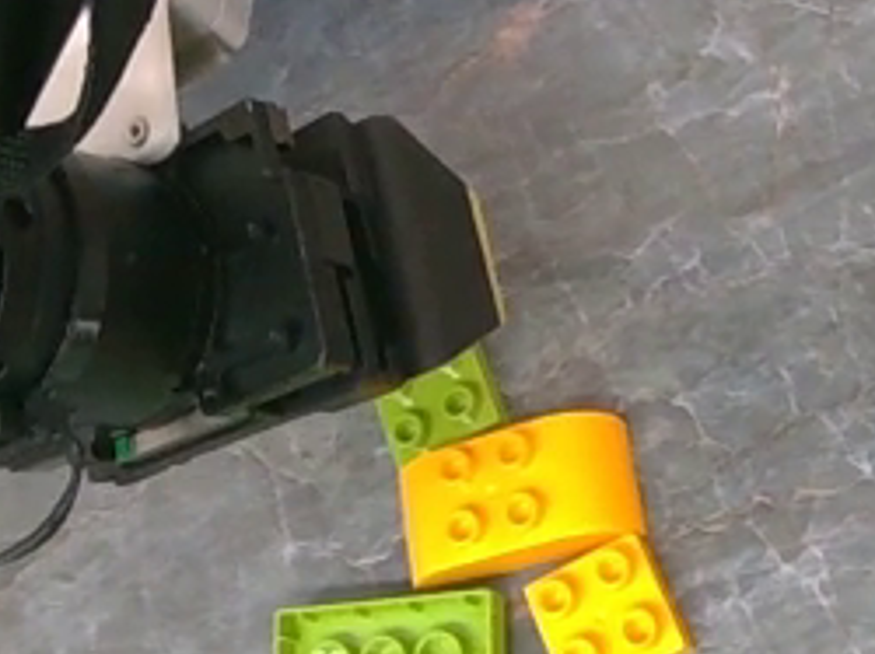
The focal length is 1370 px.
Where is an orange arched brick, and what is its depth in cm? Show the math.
Position in the image: (519, 491)
Edge pixels: (405, 522), (634, 470)
Span in the image = √((634 - 405)² + (522 - 470)²) = 235 px
Actual span ≈ 6.0 cm
Distance from the camera = focal length · actual span / span in the image = 1370 · 6.0 / 235 = 35.0 cm
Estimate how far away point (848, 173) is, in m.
0.34
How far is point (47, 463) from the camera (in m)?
0.30
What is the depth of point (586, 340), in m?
0.36
